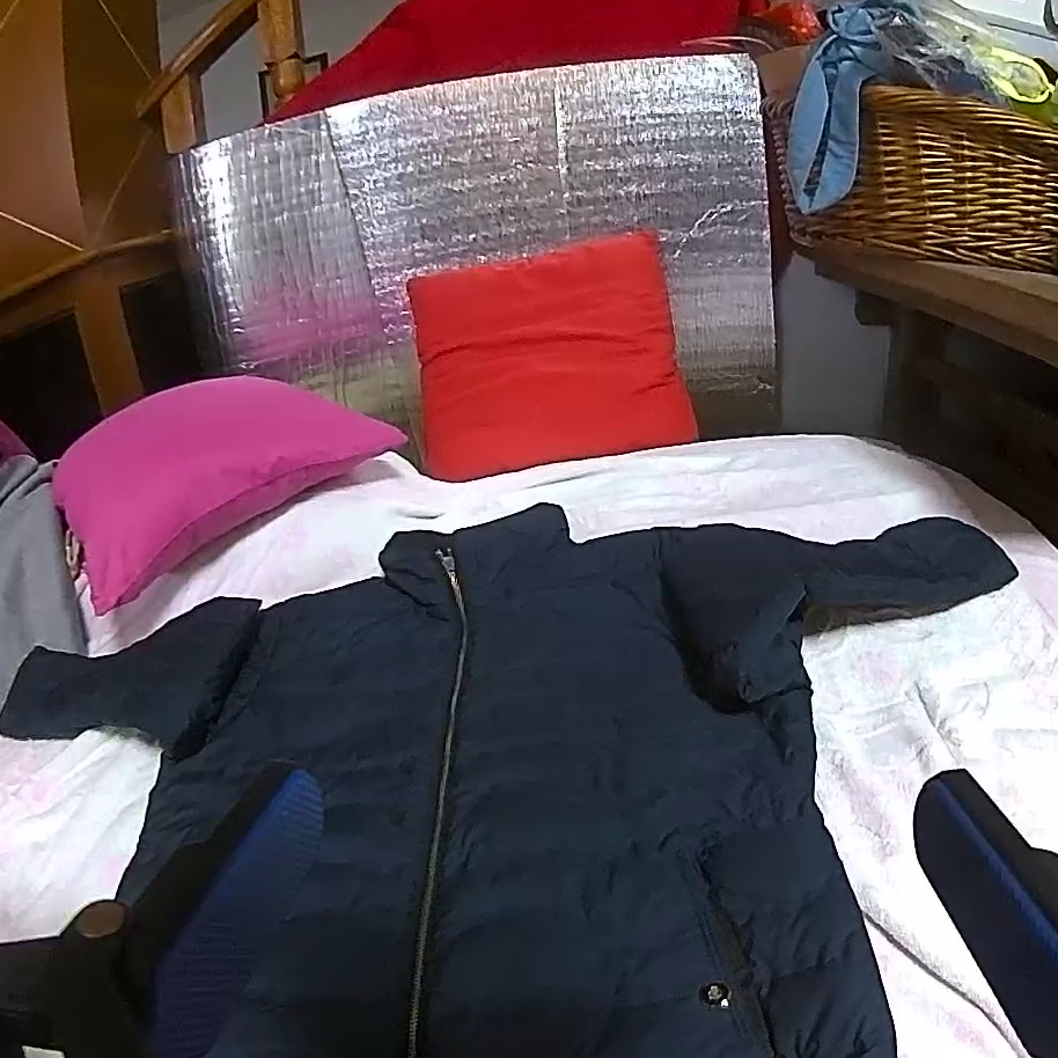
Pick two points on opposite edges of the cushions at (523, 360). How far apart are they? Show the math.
Actual size ≈ 39.2 cm
Endpoints: (420, 378), (675, 335)
Apparent size = √((675 - 420)² + (378 - 335)²) = 259 px
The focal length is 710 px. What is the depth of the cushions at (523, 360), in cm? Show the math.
Distance = focal length · actual size / apparent size = 710 · 39.2 / 259 = 107.5 cm
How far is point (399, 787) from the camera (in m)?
0.437
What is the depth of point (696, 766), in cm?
41.7
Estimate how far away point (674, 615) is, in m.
0.548
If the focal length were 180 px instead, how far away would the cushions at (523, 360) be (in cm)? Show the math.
Distance = focal length · actual size / apparent size = 180 · 39.2 / 259 = 27.2 cm
